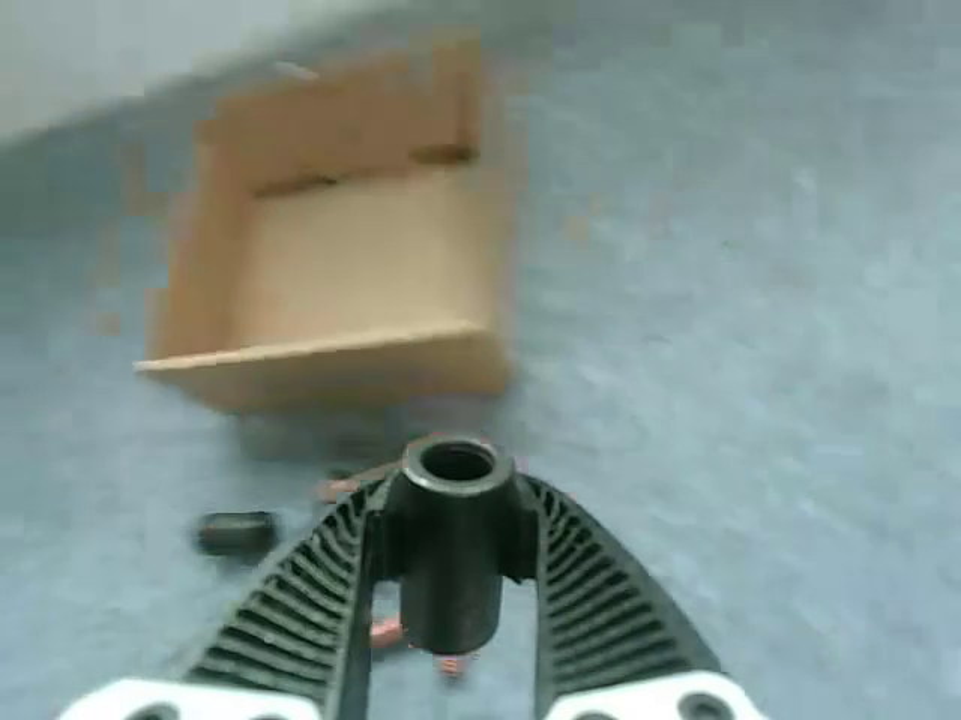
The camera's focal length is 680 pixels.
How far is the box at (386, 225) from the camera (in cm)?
31.6
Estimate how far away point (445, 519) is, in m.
0.103
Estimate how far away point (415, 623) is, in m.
0.115
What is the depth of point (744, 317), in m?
0.265
